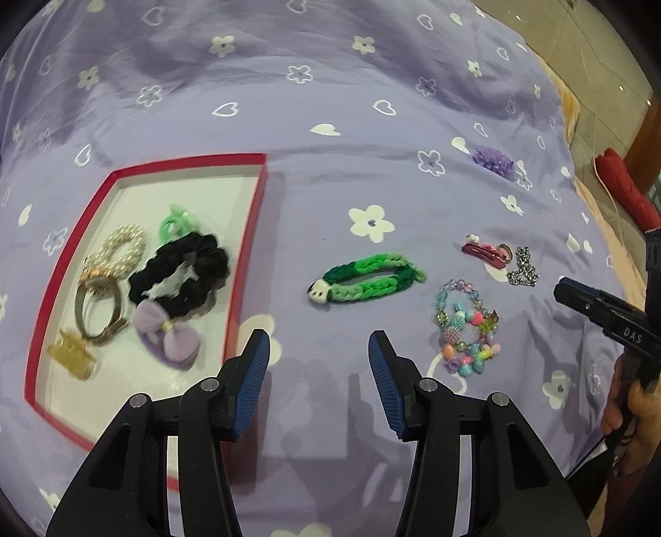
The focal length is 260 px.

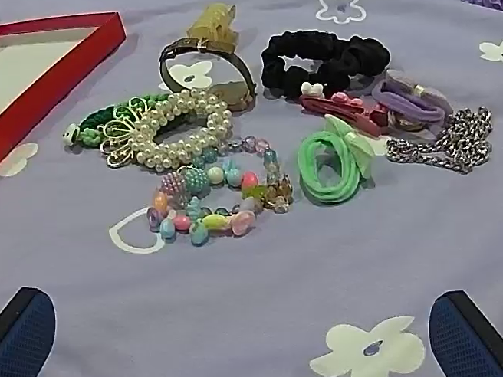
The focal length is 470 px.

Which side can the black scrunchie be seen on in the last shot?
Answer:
Right.
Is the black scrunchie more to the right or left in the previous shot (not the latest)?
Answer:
Left.
